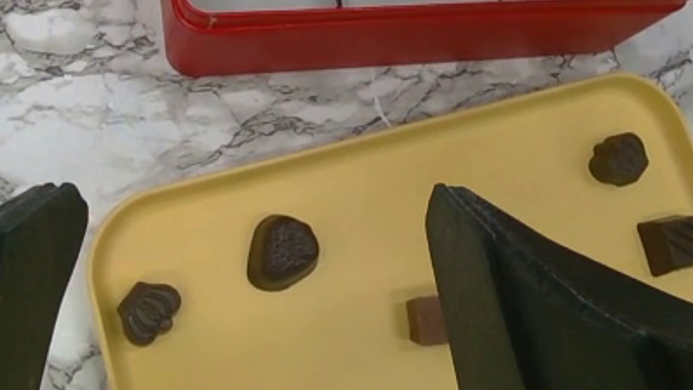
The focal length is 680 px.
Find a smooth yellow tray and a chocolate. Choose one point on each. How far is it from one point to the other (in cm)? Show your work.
Smooth yellow tray: pixel (319, 350), depth ≈ 29.5 cm
Chocolate: pixel (284, 251), depth ≈ 28.9 cm
Difference in the image plane ≈ 4.7 cm
Depth difference = 29.5 − 28.9 = 0.6 cm
Straight-line distance = √(difference in the image plane² + depth difference²) = √(4.7² + 0.6²) = 4.7 cm
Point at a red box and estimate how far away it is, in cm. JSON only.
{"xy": [242, 42], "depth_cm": 28.4}
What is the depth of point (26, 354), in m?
0.12
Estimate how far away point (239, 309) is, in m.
0.29
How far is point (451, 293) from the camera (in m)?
0.13
